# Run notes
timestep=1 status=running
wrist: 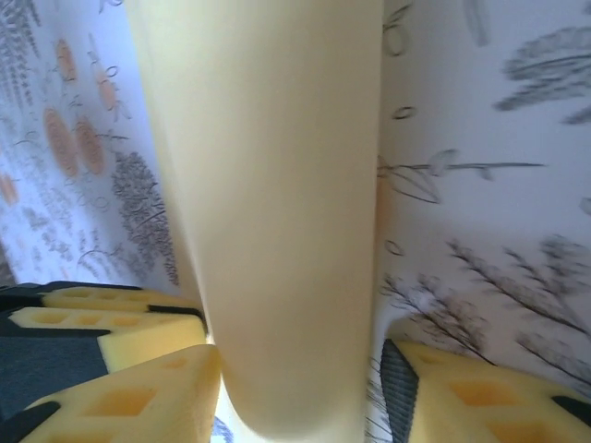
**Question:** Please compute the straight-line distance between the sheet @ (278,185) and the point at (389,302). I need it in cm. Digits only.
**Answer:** 4

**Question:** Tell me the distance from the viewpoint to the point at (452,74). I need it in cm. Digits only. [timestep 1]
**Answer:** 6

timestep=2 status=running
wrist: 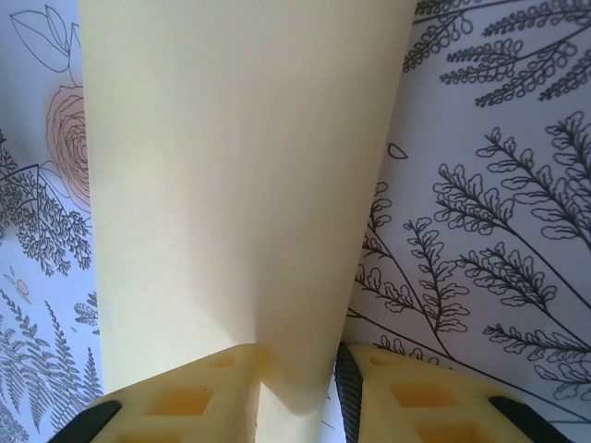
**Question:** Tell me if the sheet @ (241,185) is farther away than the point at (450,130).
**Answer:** yes

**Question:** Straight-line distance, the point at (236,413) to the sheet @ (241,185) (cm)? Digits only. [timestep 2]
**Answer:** 5

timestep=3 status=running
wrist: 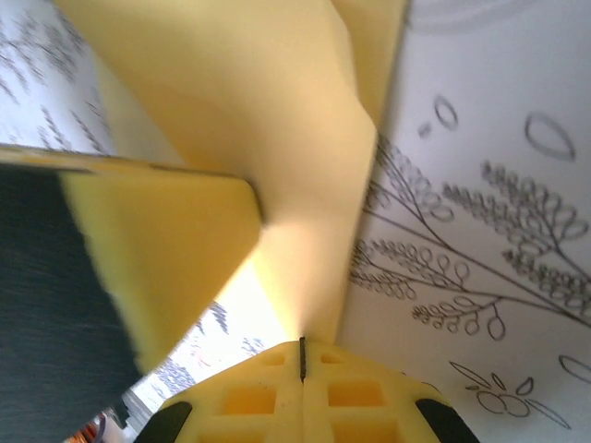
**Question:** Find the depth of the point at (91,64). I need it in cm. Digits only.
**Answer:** 11

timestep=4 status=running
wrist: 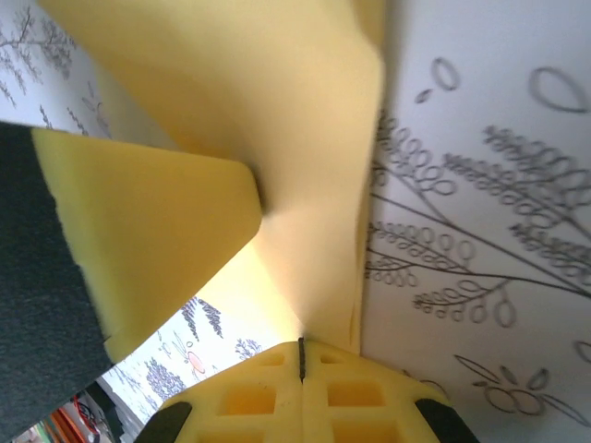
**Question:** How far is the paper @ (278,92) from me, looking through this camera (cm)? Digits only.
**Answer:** 7

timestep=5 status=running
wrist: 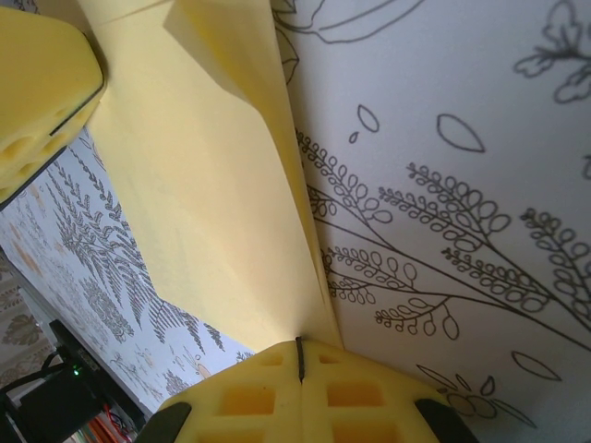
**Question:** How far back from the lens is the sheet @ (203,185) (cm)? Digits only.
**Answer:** 9

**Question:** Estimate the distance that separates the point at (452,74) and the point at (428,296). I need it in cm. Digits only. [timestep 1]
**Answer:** 5

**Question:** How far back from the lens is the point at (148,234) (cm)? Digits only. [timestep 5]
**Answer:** 13

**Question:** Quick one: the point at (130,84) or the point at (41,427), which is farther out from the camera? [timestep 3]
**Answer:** point at (130,84)

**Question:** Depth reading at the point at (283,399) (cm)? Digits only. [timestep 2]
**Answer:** 10

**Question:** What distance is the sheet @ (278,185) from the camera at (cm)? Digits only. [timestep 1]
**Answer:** 8

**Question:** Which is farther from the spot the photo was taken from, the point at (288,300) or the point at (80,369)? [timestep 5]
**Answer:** point at (80,369)

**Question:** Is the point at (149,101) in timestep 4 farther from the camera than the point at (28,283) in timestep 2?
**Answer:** no

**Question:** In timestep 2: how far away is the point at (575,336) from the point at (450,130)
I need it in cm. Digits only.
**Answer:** 5

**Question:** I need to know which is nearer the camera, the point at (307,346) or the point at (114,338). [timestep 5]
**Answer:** point at (307,346)

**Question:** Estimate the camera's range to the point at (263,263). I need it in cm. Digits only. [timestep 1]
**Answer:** 9

